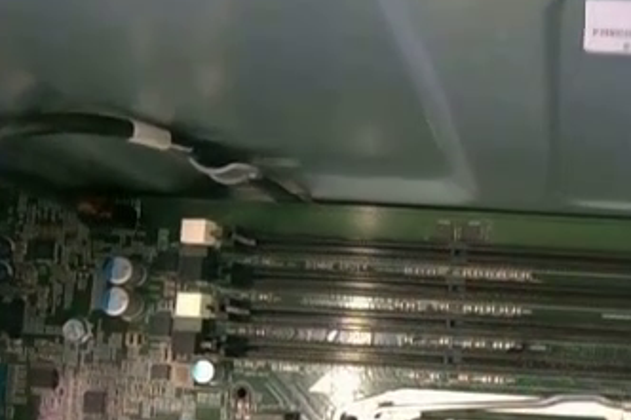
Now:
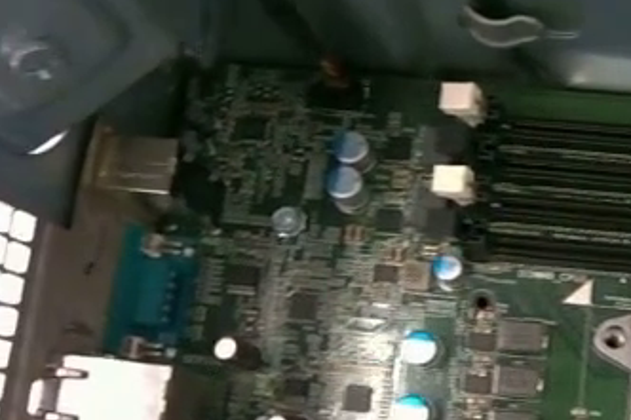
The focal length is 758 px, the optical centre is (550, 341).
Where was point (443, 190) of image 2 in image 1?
[184, 315]
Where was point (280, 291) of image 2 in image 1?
[75, 390]
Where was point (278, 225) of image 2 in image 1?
[68, 334]
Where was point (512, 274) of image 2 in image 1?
[266, 368]
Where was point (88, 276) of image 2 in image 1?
out of view
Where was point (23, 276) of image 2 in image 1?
out of view
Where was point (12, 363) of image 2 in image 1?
out of view
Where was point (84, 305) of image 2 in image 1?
out of view
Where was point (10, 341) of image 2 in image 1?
out of view
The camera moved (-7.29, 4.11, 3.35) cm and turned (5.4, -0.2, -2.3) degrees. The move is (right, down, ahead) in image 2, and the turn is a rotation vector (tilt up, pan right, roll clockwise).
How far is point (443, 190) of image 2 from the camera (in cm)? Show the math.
Match in image 1: (184, 315)
Lens distortion: small
Corrected for the turn = (184, 315) rotated by (-5.4, 0.2, 2.3) degrees = (187, 372)
Disparity in x = 187 − 443 = -256 px
Pixels from centre = 187 − 550 = -363 px
Depth = (focal length × move right − pixels from centre × move ahead) ÷ disparity = (758 × (-7.29) − (-363) × 3.35) ÷ (-256) = (-5525.82 − (-1216.05)) ÷ (-256) = -4309.77 ÷ (-256) = 16.8 cm
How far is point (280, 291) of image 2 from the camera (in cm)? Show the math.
Match in image 1: (75, 390)
Lens distortion: too large to triangulate
Depth ≈ 18.2 cm
